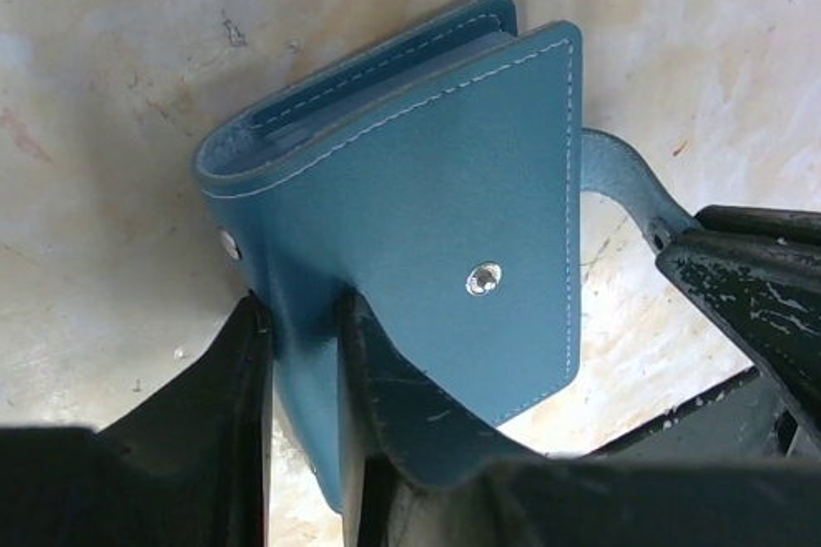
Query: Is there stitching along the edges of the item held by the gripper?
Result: Yes, light-coloured stitching runs along its edges.
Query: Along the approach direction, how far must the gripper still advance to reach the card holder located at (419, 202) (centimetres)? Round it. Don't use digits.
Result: one centimetre
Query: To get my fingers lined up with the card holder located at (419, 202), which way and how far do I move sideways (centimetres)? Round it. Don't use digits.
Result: two centimetres to the right
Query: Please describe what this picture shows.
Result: The picture shows dark, worn gripper jaws holding a blue, leather-like wallet or card holder with its strap unfastened, above a pale, mottled surface.
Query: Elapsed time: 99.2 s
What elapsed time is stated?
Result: 99.2 seconds
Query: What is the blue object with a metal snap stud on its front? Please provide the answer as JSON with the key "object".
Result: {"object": "wallet or card holder"}
